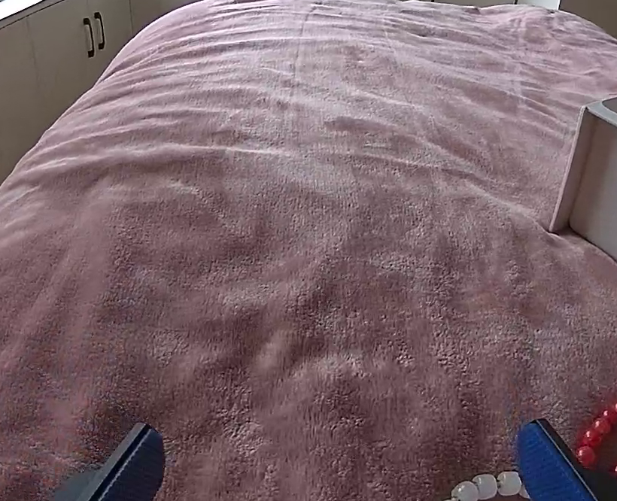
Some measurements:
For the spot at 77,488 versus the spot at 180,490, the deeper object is the spot at 180,490.
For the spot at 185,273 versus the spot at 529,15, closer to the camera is the spot at 185,273.
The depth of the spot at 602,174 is 25.0cm.
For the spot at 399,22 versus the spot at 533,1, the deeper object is the spot at 533,1.
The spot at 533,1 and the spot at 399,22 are 111.9cm apart.
